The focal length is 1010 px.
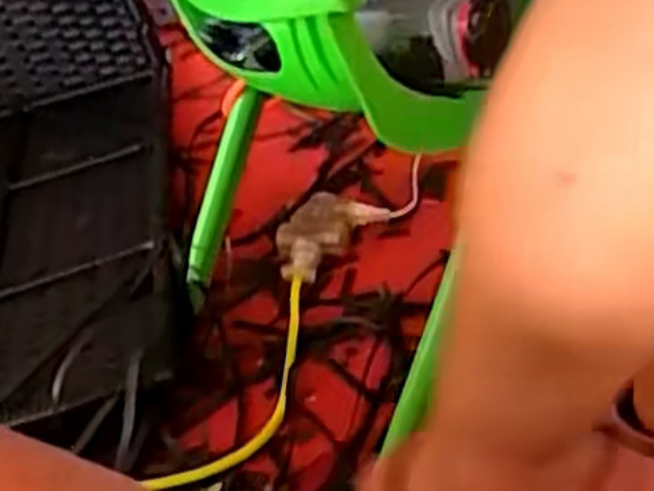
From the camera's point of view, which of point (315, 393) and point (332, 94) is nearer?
point (332, 94)

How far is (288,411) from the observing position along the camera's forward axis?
868mm

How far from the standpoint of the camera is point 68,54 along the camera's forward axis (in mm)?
1373

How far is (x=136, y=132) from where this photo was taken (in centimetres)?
128.0

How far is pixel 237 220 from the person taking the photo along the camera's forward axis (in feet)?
3.52

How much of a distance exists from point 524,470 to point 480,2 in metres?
0.29

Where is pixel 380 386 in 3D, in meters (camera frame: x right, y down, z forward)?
(0.046, 0.121, 0.863)

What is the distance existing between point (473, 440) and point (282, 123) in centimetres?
71.1

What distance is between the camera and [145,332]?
0.92m

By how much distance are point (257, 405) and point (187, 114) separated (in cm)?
57.5

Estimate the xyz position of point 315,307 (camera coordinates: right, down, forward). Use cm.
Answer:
(-1.0, 5.9, 95.9)

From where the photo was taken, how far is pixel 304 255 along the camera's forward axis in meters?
1.00

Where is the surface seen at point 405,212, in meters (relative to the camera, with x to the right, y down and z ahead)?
(0.079, -0.033, 1.011)

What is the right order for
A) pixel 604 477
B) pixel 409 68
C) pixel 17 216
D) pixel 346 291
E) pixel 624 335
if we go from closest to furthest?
pixel 624 335 < pixel 604 477 < pixel 409 68 < pixel 346 291 < pixel 17 216

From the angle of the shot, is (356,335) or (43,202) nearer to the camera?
(356,335)

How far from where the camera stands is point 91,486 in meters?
0.30

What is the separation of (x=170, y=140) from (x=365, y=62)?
65.7 centimetres

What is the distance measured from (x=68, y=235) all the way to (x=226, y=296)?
1.049 ft

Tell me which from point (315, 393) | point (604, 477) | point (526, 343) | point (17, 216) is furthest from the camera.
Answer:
point (17, 216)

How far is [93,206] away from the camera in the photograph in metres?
1.22

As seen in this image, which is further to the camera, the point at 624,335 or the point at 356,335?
the point at 356,335

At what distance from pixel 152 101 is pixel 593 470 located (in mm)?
902

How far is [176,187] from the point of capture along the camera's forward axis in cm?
122.1
